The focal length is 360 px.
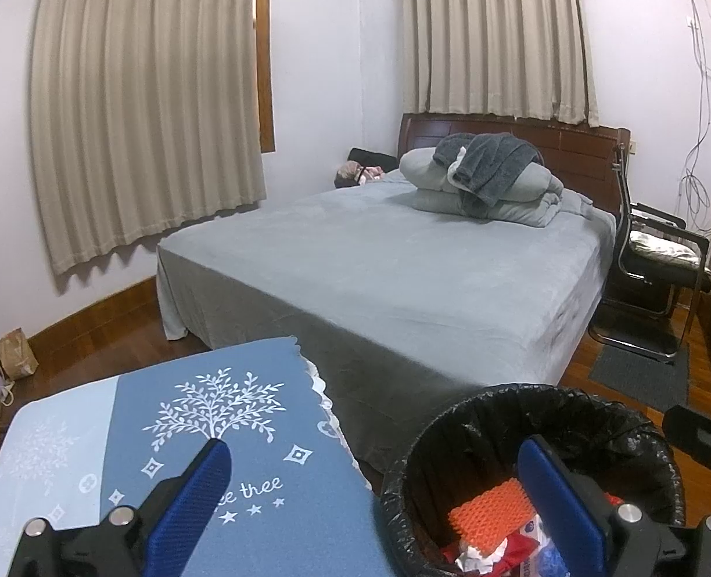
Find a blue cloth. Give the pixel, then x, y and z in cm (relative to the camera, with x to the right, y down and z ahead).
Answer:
(270,568), at (-8.2, 24.6, 23.8)

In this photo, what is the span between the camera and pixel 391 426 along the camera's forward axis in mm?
759

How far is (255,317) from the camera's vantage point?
1058mm

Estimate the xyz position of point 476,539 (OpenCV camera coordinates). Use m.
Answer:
(0.127, 0.262, 0.291)

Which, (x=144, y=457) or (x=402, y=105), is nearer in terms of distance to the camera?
(x=144, y=457)

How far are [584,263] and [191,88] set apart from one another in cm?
231.7

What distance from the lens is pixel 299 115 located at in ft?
8.552

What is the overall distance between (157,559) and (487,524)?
0.380 metres

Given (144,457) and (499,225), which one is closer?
(144,457)

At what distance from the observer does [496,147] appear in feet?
4.473

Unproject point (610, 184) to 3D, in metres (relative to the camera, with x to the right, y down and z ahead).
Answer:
(1.579, -0.726, 1.764)

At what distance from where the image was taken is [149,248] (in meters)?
1.997

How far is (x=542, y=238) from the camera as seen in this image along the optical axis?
1244 mm

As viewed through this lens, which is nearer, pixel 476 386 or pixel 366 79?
pixel 476 386

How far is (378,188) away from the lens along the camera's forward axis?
2.290 meters

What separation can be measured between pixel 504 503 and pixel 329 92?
3125 mm

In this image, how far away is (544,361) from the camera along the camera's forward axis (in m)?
0.744

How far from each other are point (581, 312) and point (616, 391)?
35.7 cm
